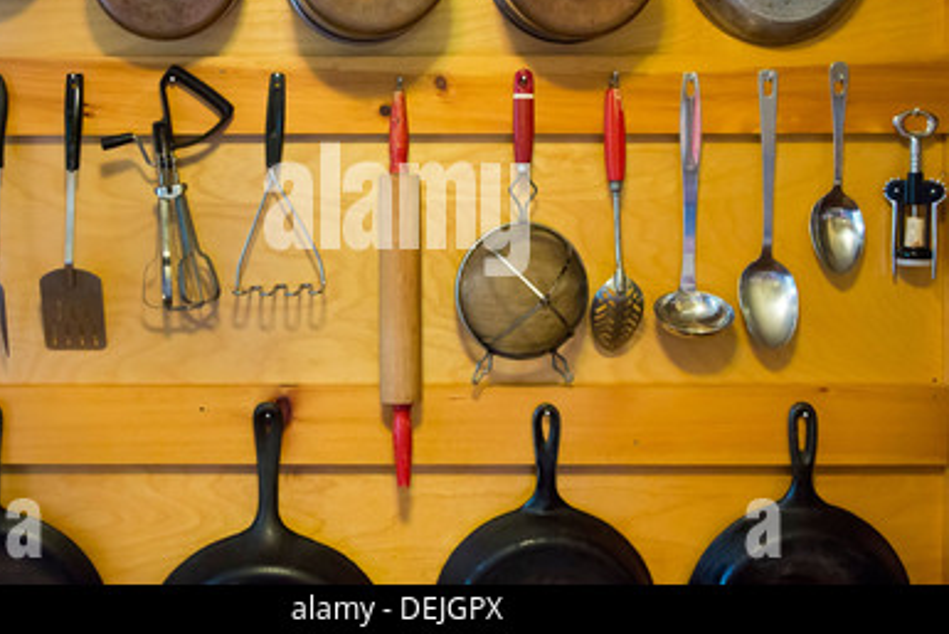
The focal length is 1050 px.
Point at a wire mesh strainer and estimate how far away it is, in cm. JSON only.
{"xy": [521, 270], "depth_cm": 120.4}
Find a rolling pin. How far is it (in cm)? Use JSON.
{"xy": [398, 287], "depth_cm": 117.2}
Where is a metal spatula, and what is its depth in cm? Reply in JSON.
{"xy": [70, 282], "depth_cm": 120.1}
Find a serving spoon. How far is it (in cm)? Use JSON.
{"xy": [767, 272], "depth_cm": 120.2}
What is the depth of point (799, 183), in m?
1.213
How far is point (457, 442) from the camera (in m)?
1.199
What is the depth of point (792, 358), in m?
1.219
